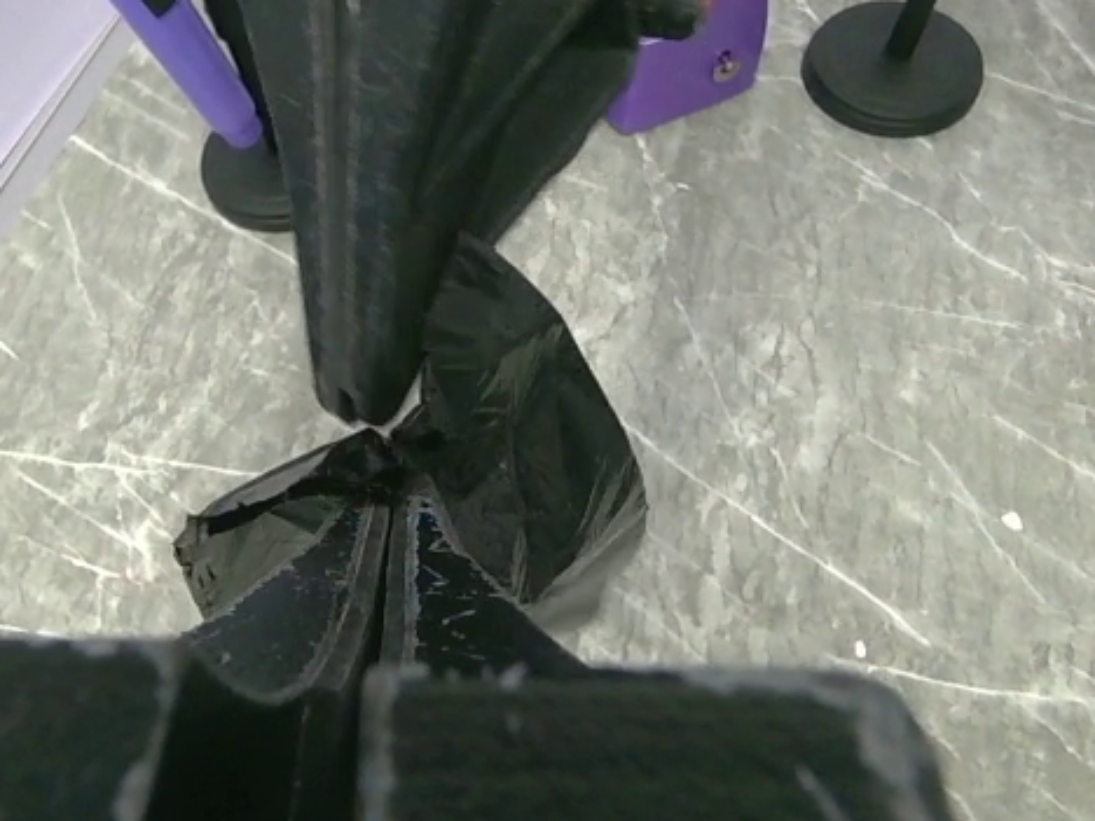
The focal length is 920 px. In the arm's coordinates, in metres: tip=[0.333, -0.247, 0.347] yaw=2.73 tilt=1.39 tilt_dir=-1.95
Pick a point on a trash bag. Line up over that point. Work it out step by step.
Trash bag: pixel (511, 450)
Going straight down, the gripper lands at: (519, 757)
Gap right in the image ≈ 0.017 m
Gap up in the image ≈ 0.015 m
Image right, in the arm's axes = (cos(yaw), sin(yaw)) = (cos(2.73), sin(2.73)) = (-0.916, 0.400)
Image up, in the arm's axes = (-sin(yaw), cos(yaw)) = (-0.400, -0.916)
Move = gap right × image right + gap up × image up = 0.017 × (-0.916, 0.400) + 0.015 × (-0.400, -0.916) = (-0.022, -0.007) m
Target = tip + move = (0.333, -0.247) + (-0.022, -0.007) = (0.311, -0.254) m
Distance to move = √((-0.022)² + (-0.007)²) = 0.023 m
Lined up before moving (within 0.02 m)? 0.023 ≥ 0.02, so no
